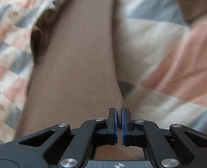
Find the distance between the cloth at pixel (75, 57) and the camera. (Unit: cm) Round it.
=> Looks like 21 cm.
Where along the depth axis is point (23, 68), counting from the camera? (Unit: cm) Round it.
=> Point (23, 68) sits about 35 cm away.
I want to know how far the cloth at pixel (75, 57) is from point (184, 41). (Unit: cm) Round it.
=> I get 13 cm.
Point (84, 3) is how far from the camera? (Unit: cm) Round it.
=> Close to 22 cm.
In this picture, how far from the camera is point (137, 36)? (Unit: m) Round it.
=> 0.19 m.
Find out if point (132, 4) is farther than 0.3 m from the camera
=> no
